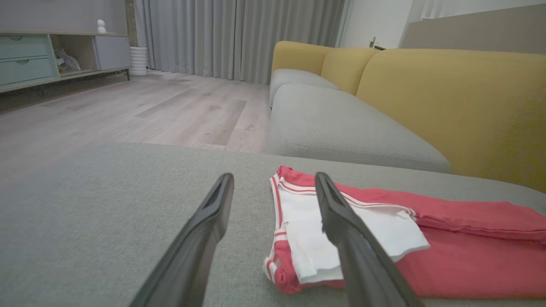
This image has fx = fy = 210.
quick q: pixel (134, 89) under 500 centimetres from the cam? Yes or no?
yes
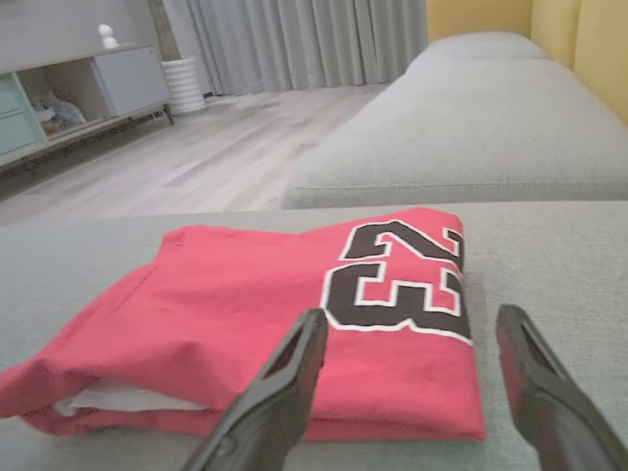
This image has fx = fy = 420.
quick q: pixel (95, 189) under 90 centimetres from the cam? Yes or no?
no
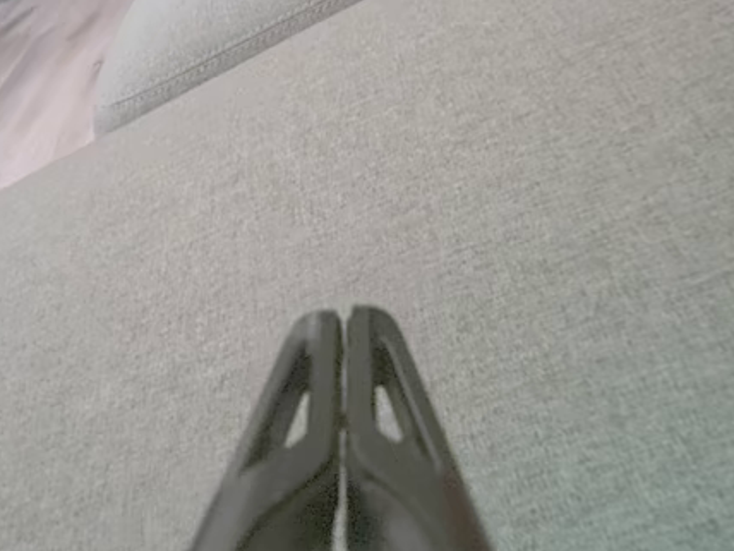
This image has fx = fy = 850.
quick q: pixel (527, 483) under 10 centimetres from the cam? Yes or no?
no
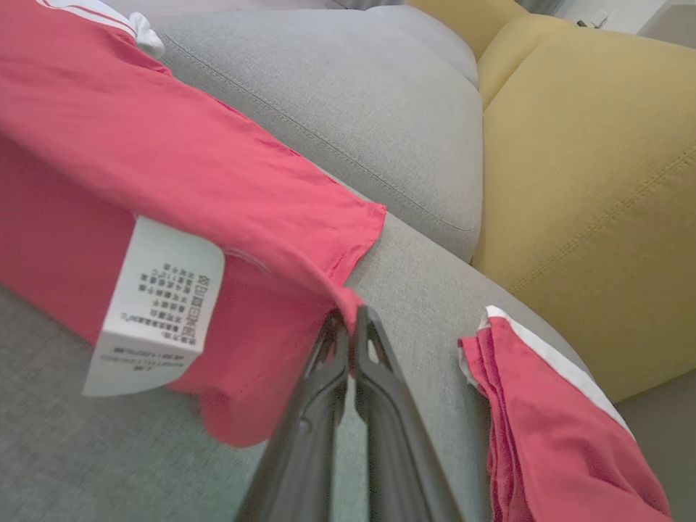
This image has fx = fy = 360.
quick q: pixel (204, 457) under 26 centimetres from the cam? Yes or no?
yes
